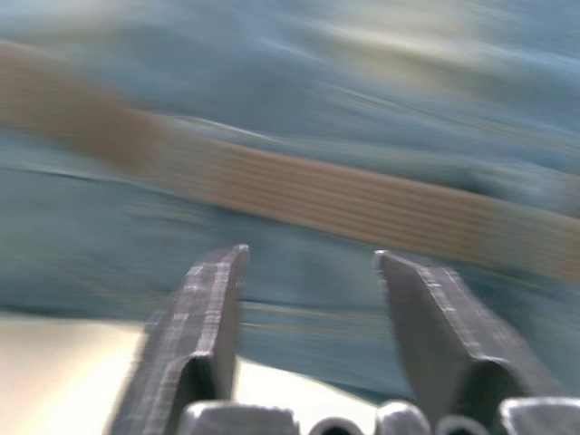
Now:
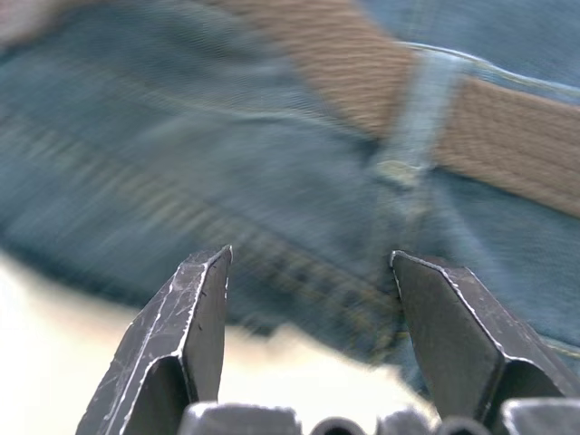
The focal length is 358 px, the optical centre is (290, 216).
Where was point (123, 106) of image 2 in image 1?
out of view
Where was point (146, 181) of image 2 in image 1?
out of view
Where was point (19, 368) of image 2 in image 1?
out of view
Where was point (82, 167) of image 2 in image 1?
out of view
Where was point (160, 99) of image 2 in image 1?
out of view
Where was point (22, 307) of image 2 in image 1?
out of view
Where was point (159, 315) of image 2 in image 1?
on the gripper
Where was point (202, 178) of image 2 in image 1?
out of view
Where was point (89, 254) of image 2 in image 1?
out of view
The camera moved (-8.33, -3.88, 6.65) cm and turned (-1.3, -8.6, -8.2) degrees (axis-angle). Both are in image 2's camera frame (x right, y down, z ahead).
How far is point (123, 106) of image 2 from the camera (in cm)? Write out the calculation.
Match in image 1: out of view, so can't triangulate
Estimated depth ≈ 13.0 cm
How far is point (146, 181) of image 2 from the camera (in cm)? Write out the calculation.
Match in image 1: out of view, so can't triangulate
Estimated depth ≈ 12.3 cm
